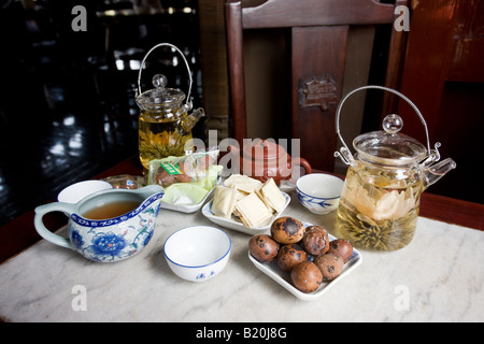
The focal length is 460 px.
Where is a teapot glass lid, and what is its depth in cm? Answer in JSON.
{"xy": [389, 144], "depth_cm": 50.2}
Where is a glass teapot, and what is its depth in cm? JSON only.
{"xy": [386, 183], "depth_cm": 48.7}
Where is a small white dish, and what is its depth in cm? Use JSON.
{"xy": [286, 276], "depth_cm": 45.7}
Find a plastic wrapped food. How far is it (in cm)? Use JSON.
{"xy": [186, 170], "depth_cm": 59.8}
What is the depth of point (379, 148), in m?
0.498
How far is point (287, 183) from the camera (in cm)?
61.7
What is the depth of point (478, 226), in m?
0.539
